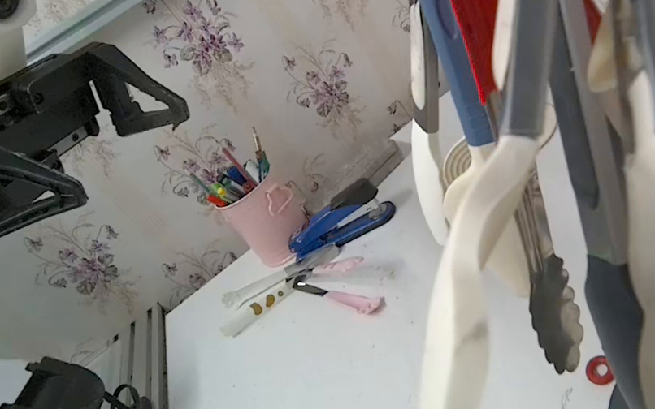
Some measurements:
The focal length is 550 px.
Work out how far pixel (294, 170) is from the camera's viewpoint. I need it in inches.
about 38.1in
So is pixel (200, 23) further from the camera than 20in, would you say? (yes/no)
yes
More than 70in between the camera and pixel (327, 269)? (yes/no)
no
